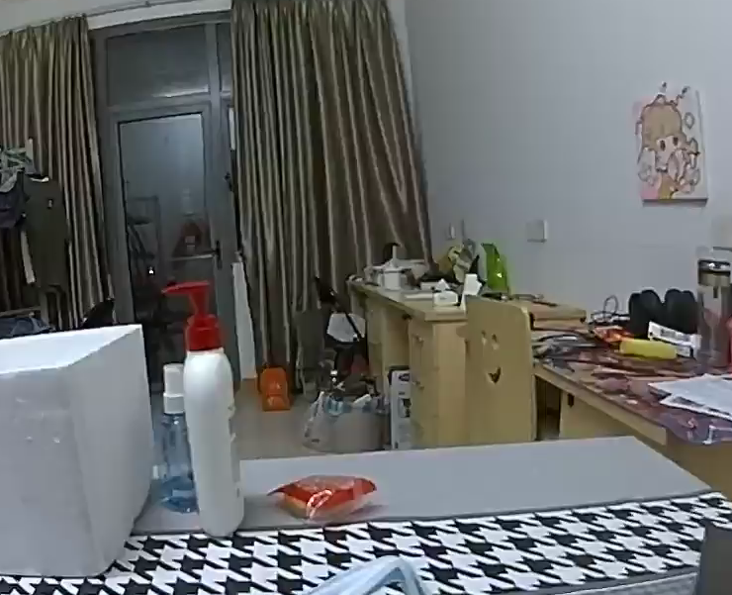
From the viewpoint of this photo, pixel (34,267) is 3.2 m away.
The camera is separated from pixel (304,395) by 3.8 m.
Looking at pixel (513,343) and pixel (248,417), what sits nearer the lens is pixel (513,343).
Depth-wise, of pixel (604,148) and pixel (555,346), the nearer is pixel (555,346).
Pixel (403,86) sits 4.0 m from the camera.
